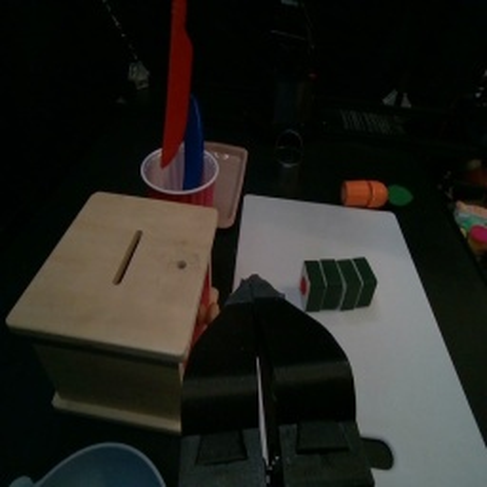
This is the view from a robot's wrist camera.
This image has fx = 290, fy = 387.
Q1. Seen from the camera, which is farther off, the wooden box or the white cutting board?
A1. the white cutting board

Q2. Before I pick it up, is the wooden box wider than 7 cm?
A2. yes

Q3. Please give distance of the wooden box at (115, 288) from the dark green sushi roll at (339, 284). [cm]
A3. 25.9 cm

